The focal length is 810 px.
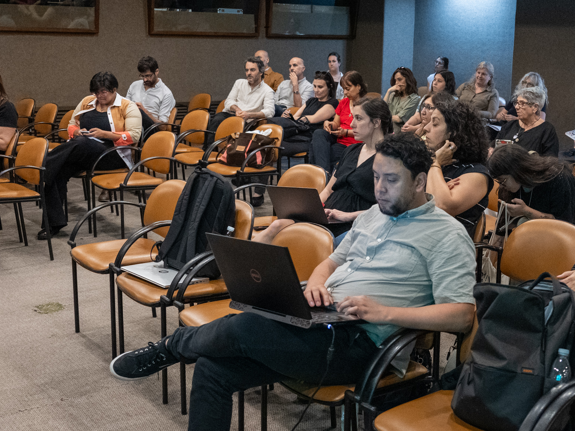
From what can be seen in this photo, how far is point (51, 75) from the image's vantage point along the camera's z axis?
1098cm

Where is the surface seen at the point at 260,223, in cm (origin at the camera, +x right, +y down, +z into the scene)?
(-16, 5, 513)

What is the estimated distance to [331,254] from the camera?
3432 mm

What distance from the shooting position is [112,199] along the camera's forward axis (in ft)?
26.1

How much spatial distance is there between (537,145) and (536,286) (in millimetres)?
3538

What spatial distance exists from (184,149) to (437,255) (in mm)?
5903

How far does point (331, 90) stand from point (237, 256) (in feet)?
18.9

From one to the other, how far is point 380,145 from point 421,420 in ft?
3.20

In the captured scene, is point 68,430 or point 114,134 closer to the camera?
point 68,430

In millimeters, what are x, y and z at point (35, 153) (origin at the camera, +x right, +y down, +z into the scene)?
(-1893, -473, 6445)

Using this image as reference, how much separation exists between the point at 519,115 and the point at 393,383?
12.6ft

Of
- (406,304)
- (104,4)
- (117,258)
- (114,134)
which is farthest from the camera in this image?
(104,4)

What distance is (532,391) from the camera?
91.6 inches

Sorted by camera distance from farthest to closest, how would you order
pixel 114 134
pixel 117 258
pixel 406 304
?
pixel 114 134, pixel 117 258, pixel 406 304

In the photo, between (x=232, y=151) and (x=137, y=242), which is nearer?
(x=137, y=242)

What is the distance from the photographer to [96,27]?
11177mm

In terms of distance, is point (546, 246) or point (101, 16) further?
point (101, 16)

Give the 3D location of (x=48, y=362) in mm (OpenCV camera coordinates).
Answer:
(-1242, 776, 4436)

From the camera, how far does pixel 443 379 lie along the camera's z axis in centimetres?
286

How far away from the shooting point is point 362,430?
11.7 feet

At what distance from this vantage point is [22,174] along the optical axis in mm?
6702

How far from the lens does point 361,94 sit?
7.33m

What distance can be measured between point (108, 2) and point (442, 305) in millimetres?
9578
